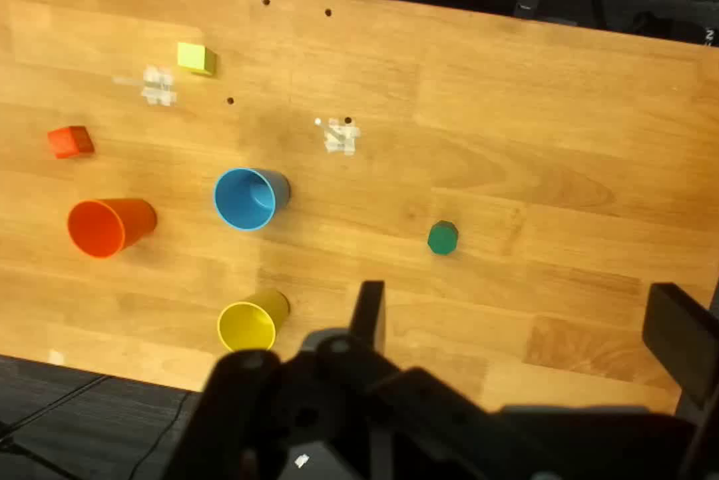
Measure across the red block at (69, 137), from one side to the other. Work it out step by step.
Actual size ≈ 4.2 cm
Edge pixels: (68, 126), (73, 158)
Apparent size = √((73 - 68)² + (158 - 126)²) = 32 px
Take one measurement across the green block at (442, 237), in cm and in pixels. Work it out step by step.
Actual size ≈ 4.6 cm
Edge pixels: (440, 255), (445, 220)
Apparent size = √((445 - 440)² + (255 - 220)²) = 35 px
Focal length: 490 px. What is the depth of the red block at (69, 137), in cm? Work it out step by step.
Depth = focal length · actual size / apparent size = 490 · 4.2 / 32 = 64.3 cm
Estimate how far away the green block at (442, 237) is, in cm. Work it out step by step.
Depth = focal length · actual size / apparent size = 490 · 4.6 / 35 = 64.4 cm
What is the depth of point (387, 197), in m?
0.66
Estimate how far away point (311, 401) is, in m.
0.11
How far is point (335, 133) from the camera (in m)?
0.65
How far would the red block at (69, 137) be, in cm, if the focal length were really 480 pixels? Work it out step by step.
Depth = focal length · actual size / apparent size = 480 · 4.2 / 32 = 63.0 cm
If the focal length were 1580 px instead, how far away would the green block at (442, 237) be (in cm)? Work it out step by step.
Depth = focal length · actual size / apparent size = 1580 · 4.6 / 35 = 207.7 cm
